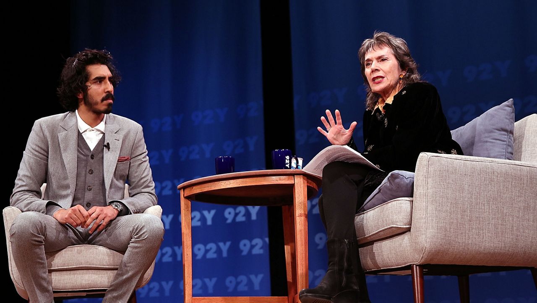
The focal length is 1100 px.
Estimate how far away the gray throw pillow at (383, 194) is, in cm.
408.2
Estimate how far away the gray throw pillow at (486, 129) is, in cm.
468.4
